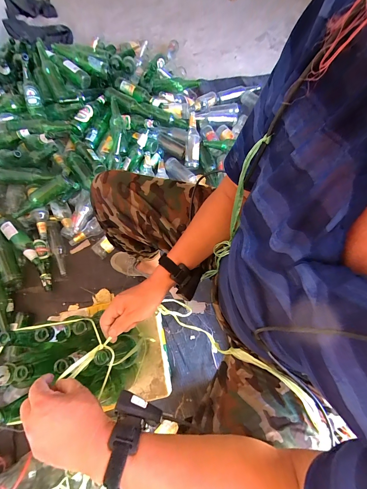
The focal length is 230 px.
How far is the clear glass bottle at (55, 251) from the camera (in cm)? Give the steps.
Edge pixels: (50, 219), (64, 276)
Physical size ≈ 25.7 cm
Size in pixels = √((64 - 50)² + (276 - 219)²) = 59 px
Distance = focal length · physical size / size in pixels = 230 · 25.7 / 59 = 100.2 cm
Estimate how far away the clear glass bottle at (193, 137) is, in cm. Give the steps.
Edge pixels: (194, 113), (190, 169)
Physical size ≈ 28.1 cm
Size in pixels = √((194 - 190)² + (169 - 113)²) = 56 px
Distance = focal length · physical size / size in pixels = 230 · 28.1 / 56 = 115.4 cm
